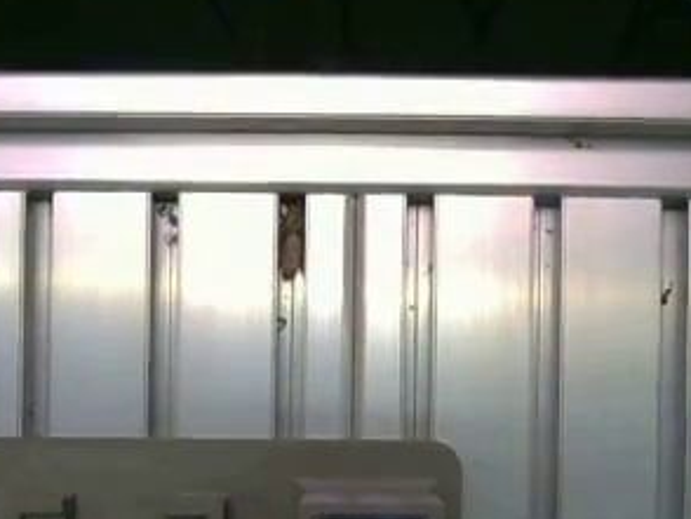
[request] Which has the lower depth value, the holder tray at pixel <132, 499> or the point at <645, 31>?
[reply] The holder tray at pixel <132, 499>
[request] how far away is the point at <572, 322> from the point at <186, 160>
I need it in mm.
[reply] 131 mm
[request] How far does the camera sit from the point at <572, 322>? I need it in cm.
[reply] 29.4 cm
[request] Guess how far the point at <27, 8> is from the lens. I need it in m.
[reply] 1.169 m
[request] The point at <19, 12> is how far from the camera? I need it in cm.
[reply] 116.9 cm
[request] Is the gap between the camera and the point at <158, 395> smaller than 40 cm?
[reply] Yes
